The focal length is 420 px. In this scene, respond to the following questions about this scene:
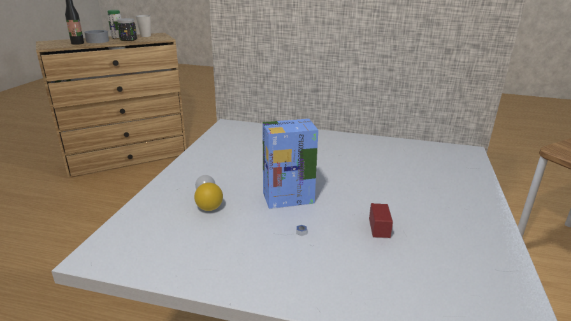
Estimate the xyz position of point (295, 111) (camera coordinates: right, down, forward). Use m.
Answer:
(0.029, -0.144, 1.231)

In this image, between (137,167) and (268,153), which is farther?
(137,167)

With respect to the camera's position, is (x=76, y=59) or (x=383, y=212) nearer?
(x=383, y=212)

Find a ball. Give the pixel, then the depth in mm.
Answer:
(208, 196), 806 mm

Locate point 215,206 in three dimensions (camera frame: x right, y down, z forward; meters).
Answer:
(-0.138, 0.091, 0.819)

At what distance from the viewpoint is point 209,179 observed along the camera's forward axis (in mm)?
877

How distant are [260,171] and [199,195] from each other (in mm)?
219

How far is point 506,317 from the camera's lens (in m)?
0.603

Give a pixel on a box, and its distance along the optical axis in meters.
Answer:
[289, 162], 0.812 meters

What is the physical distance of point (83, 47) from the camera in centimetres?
201.3

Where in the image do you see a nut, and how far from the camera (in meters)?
[301,230], 0.768 meters

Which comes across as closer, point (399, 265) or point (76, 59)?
point (399, 265)

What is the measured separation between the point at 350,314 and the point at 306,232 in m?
0.204

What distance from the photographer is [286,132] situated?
782mm

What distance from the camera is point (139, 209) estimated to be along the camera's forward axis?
2.754ft

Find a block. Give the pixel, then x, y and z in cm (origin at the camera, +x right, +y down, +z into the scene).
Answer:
(380, 220), at (17.2, 10.9, 75.1)

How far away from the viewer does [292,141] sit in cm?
79.3

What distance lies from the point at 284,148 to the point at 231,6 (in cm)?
54.9

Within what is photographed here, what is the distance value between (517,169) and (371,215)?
1.995 meters

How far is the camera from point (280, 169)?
815 mm

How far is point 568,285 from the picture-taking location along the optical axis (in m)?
1.557
